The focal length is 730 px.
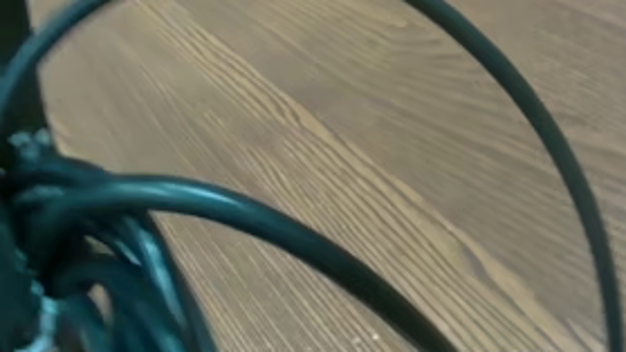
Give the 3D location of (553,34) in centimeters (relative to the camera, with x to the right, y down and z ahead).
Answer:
(17.8, -10.4, 57.8)

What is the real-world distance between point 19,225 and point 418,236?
0.357 meters

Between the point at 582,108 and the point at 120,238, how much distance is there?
0.453m

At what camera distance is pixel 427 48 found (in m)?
0.600

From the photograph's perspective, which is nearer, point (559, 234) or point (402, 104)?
point (559, 234)

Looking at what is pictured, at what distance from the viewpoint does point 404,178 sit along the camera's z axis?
496 mm

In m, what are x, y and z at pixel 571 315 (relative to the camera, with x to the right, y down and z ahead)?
(0.135, 0.074, 0.393)

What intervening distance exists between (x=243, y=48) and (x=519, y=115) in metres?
0.261

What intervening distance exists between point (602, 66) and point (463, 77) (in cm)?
9.4

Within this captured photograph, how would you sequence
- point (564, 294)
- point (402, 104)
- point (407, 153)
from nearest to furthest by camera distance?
1. point (564, 294)
2. point (407, 153)
3. point (402, 104)

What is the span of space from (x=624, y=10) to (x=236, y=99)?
301 mm

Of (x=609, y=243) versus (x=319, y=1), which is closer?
(x=609, y=243)

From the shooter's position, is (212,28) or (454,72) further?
(212,28)

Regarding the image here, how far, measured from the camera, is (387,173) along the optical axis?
0.504 metres

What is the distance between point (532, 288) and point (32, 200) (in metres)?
0.342

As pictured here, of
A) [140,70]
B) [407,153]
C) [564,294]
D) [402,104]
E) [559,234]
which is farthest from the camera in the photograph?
[140,70]

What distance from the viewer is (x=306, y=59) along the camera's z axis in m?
0.629

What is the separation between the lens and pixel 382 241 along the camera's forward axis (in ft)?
1.509

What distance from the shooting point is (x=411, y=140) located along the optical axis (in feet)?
1.721

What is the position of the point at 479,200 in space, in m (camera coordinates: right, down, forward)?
(0.102, 0.017, 0.467)

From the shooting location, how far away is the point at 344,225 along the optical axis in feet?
1.566

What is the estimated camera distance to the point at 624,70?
0.529 meters

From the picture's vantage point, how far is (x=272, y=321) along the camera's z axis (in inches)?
16.94
